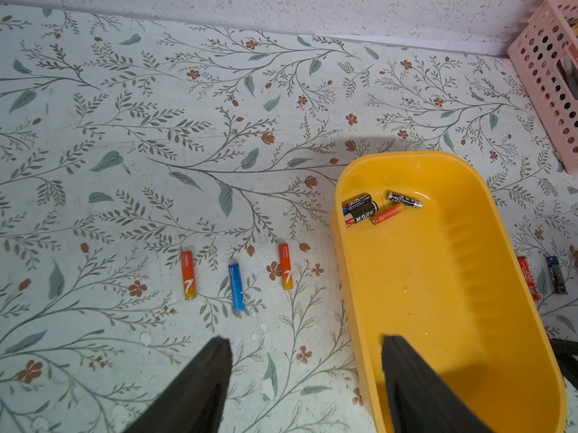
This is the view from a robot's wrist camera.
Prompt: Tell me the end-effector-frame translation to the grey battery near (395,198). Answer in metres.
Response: The fingertips will meet the grey battery near (395,198) after a gripper-frame move of 0.096 m right, 0.033 m down and 0.204 m forward.

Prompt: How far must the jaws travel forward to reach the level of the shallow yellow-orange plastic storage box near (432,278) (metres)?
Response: Estimated 0.150 m.

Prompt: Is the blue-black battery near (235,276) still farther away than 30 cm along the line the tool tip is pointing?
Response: Nope

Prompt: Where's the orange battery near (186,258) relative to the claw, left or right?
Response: Left for the orange battery near (186,258).

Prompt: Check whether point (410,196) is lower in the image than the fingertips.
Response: Nope.

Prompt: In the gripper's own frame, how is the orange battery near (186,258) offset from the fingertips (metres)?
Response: The TCP reaches the orange battery near (186,258) after a tool-frame translation of 0.121 m left, 0.058 m down and 0.129 m forward.

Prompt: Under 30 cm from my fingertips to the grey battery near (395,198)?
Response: Yep

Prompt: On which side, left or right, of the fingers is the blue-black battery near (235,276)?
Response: Left.

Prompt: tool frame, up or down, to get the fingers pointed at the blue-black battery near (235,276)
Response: In the gripper's own frame, pointing straight at the blue-black battery near (235,276) requires the gripper to move down.

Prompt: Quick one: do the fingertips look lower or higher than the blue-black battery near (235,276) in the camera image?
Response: The fingertips are lower in the camera image.

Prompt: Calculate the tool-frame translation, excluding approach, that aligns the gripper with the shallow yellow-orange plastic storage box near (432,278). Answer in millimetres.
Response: Move the gripper 131 mm right and 100 mm down.

